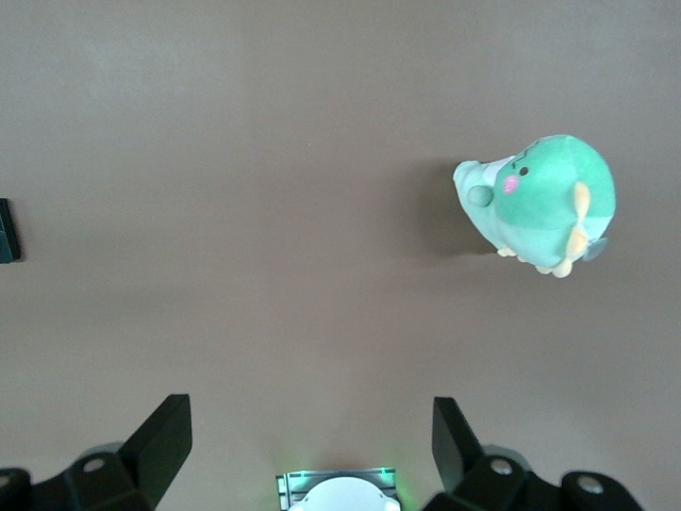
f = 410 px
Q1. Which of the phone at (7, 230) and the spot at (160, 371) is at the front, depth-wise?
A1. phone at (7, 230)

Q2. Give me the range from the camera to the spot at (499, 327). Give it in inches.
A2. 23.5

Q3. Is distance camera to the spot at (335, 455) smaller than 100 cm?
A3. Yes.

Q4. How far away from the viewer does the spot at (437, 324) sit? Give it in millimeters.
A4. 593

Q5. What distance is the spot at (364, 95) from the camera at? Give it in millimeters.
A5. 490

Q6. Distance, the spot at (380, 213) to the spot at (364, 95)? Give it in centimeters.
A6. 14.6

